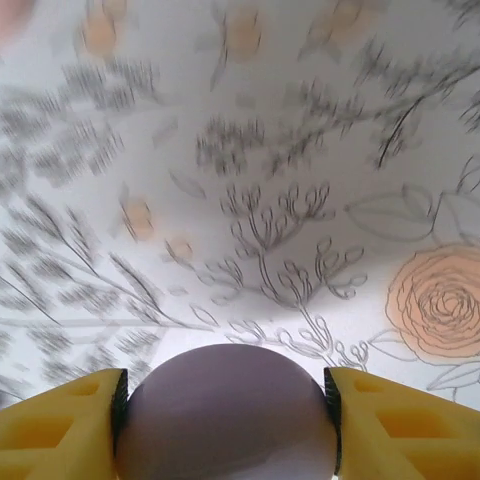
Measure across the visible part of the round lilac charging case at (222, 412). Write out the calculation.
True span ≈ 4.2 cm
Edges: (128, 412), (327, 412)
Span in pixels = 327 - 128 = 199 px
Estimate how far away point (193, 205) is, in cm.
13.3
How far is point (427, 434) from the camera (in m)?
0.070
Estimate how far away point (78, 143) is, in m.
0.138
